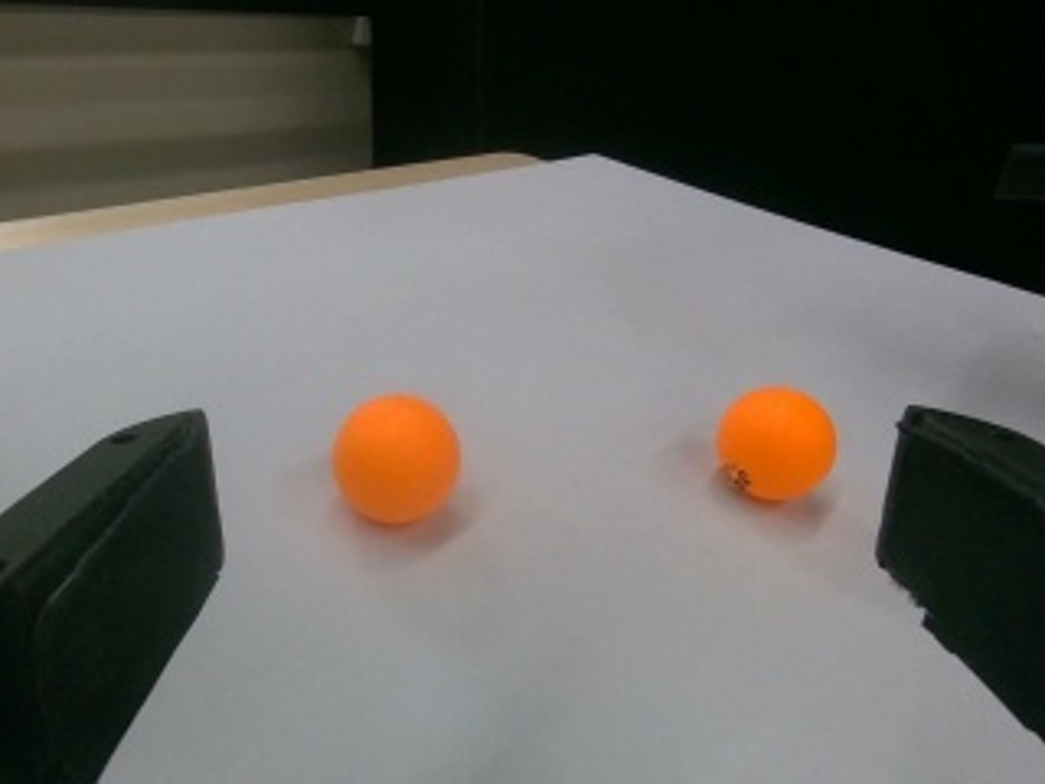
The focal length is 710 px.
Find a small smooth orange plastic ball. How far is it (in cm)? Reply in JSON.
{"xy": [396, 449], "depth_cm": 20.7}
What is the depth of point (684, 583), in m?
0.22
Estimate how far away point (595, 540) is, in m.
0.23
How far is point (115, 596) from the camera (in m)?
0.07
